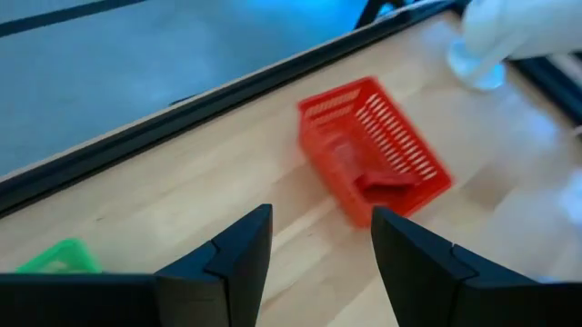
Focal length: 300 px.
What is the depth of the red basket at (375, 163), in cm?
33.4
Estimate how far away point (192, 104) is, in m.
0.312
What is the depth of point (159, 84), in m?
1.296
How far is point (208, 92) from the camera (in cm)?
32.6
